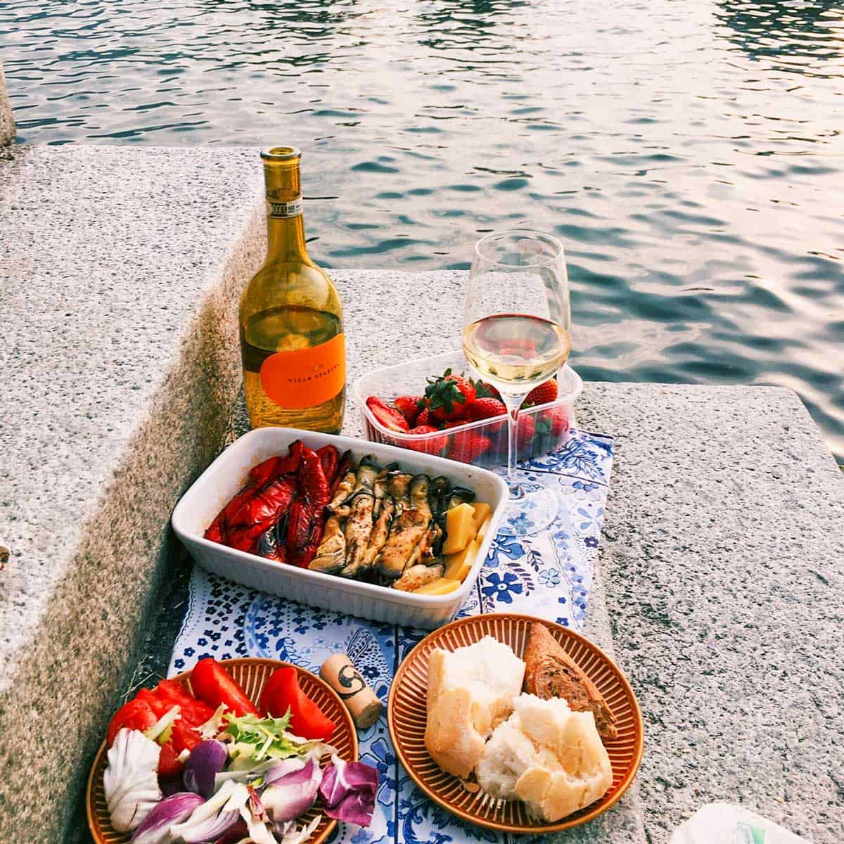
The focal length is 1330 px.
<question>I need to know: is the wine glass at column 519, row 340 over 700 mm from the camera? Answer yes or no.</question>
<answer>yes</answer>
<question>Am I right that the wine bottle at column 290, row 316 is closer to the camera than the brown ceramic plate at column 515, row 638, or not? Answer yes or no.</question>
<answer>no</answer>
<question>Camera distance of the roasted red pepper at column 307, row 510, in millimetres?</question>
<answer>Estimated at 1073 mm.</answer>
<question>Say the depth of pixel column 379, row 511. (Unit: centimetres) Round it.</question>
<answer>I'd estimate 108 cm.</answer>
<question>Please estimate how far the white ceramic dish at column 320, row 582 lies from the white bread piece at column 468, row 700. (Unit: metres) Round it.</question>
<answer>My estimate is 0.16 m.</answer>
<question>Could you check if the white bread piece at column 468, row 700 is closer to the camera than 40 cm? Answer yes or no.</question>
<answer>no</answer>
